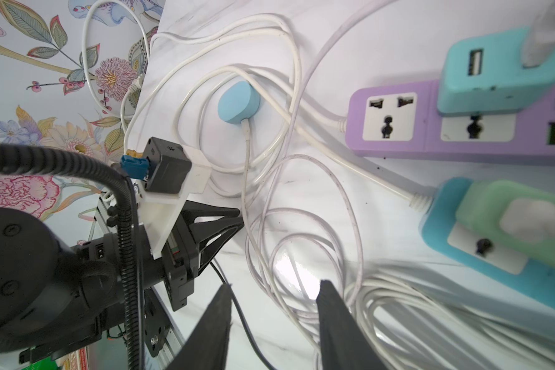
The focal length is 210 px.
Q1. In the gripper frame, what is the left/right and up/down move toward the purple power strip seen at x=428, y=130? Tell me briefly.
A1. You'd move 11.1 centimeters to the right and 5.2 centimeters up.

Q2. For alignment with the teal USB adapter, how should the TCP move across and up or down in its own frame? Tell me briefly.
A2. It needs 10.8 centimeters to the right and 8.5 centimeters up.

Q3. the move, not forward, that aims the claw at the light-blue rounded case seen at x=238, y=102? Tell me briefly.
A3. 3.9 centimeters to the left and 5.1 centimeters up.

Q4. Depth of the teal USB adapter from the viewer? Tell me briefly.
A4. It's about 9.7 centimeters away.

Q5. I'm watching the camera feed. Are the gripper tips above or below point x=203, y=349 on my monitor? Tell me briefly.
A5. The gripper tips appear above point x=203, y=349 in the photo.

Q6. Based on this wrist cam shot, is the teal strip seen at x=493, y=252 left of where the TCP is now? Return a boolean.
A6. False

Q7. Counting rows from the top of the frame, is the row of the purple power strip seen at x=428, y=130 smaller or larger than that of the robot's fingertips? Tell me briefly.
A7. The row number is smaller for the purple power strip seen at x=428, y=130.

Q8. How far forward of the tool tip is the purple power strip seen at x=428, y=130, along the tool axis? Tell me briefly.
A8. Around 8.3 centimeters to go.

